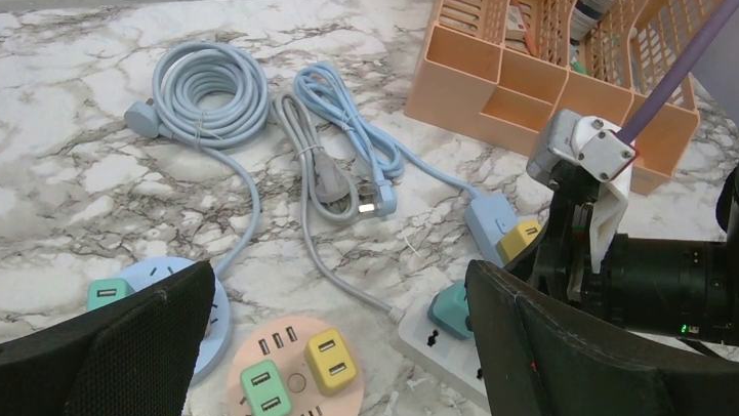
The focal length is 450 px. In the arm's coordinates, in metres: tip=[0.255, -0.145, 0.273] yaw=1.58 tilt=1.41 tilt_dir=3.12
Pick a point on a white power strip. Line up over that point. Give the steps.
White power strip: at (446, 358)
Spot straight below the gripper: (295, 386)
Offset right in the image ≈ 0.128 m
Offset up in the image ≈ 0.027 m
Image right, in the arm's axes = (cos(yaw), sin(yaw)) = (cos(1.58), sin(1.58)) = (-0.009, 1.000)
Image up, in the arm's axes = (-sin(yaw), cos(yaw)) = (-1.000, -0.009)
Move = offset right * image right + offset up * image up = 0.128 * (-0.009, 1.000) + 0.027 * (-1.000, -0.009) = (-0.028, 0.128) m
New position = tip + move = (0.255, -0.145) + (-0.028, 0.128) = (0.227, -0.017) m
Distance to move = sqrt((-0.028)^2 + 0.128^2) = 0.131 m
Lined up to begin with (within 0.02 m)? 0.131 >= 0.02, so no
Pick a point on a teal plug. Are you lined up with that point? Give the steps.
Teal plug: at (106, 288)
Spot straight below the gripper: (295, 386)
Offset right in the image ≈ -0.140 m
Offset up in the image ≈ 0.055 m
Image right, in the arm's axes = (cos(yaw), sin(yaw)) = (cos(1.58), sin(1.58)) = (-0.009, 1.000)
Image up, in the arm's axes = (-sin(yaw), cos(yaw)) = (-1.000, -0.009)
Move = offset right * image right + offset up * image up = -0.140 * (-0.009, 1.000) + 0.055 * (-1.000, -0.009) = (-0.054, -0.140) m
New position = tip + move = (0.255, -0.145) + (-0.054, -0.140) = (0.201, -0.285) m
Distance to move = sqrt((-0.054)^2 + (-0.140)^2) = 0.150 m
Lined up (within 0.02 m)? 0.150 >= 0.02, so no
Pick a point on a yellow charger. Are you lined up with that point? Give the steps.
Yellow charger: at (516, 237)
Spot straight below the gripper: (295, 386)
Offset right in the image ≈ 0.191 m
Offset up in the image ≈ 0.128 m
Image right, in the arm's axes = (cos(yaw), sin(yaw)) = (cos(1.58), sin(1.58)) = (-0.009, 1.000)
Image up, in the arm's axes = (-sin(yaw), cos(yaw)) = (-1.000, -0.009)
Move = offset right * image right + offset up * image up = 0.191 * (-0.009, 1.000) + 0.128 * (-1.000, -0.009) = (-0.130, 0.190) m
New position = tip + move = (0.255, -0.145) + (-0.130, 0.190) = (0.125, 0.045) m
Distance to move = sqrt((-0.130)^2 + 0.190^2) = 0.230 m
Lined up (within 0.02 m)? 0.230 >= 0.02, so no
